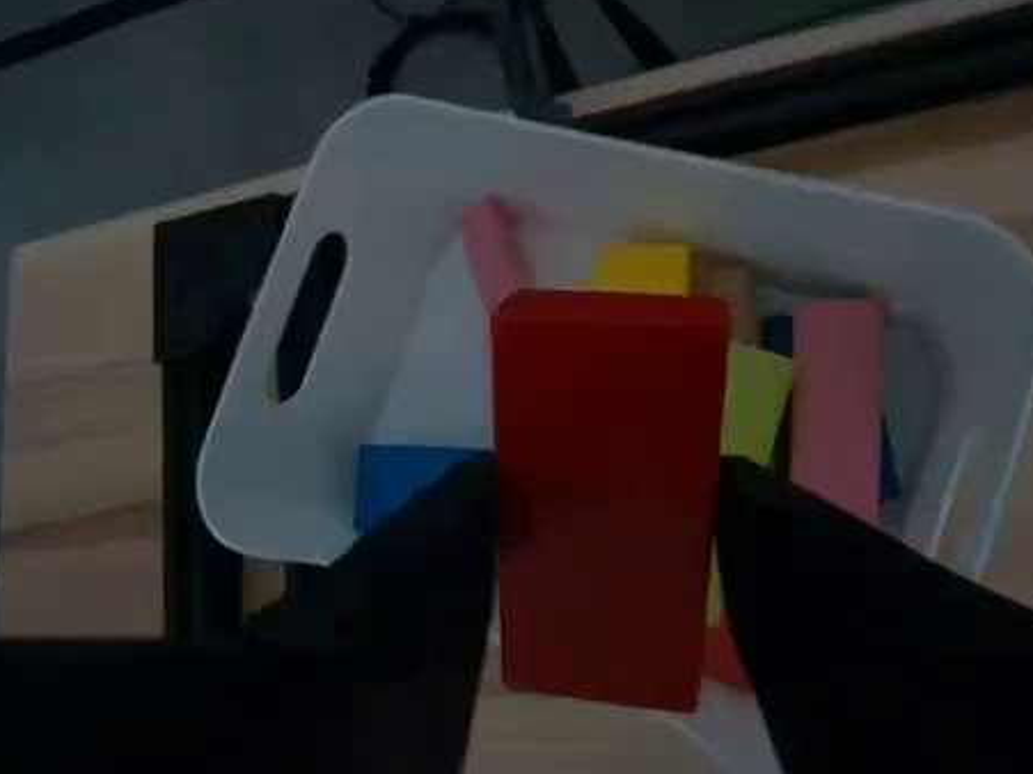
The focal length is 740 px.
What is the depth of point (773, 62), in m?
0.256
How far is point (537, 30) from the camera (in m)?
0.263
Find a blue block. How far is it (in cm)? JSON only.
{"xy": [401, 468], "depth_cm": 24.9}
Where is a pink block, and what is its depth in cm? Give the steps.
Pixel: (839, 326)
Edges: (794, 409), (881, 411)
Size in the image = √((881 - 794)² + (411 - 409)²) = 87 px
Actual size ≈ 2.4 cm
Depth = focal length · actual size / size in the image = 740 · 2.4 / 87 = 20.4 cm
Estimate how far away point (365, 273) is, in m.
0.251
